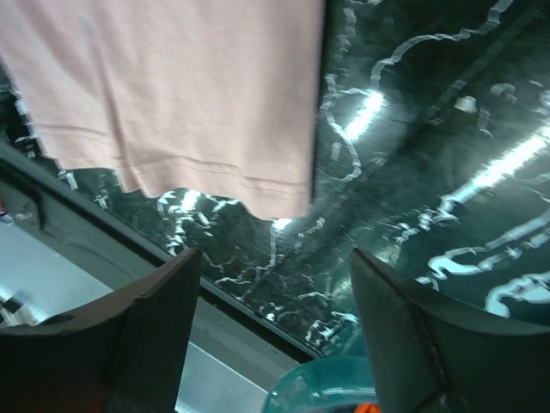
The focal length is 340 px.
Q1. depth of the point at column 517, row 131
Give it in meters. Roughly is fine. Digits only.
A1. 0.14

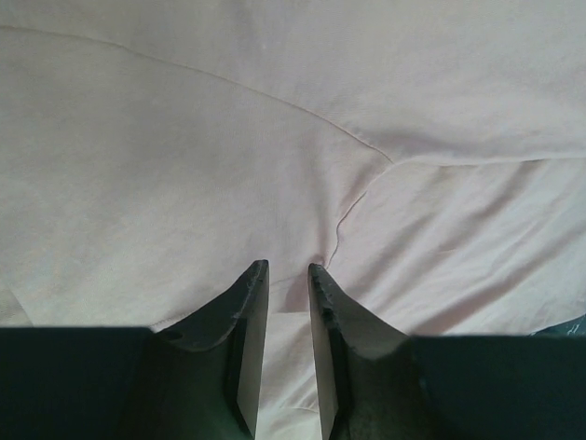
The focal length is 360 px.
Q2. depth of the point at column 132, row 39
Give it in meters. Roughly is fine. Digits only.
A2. 0.15

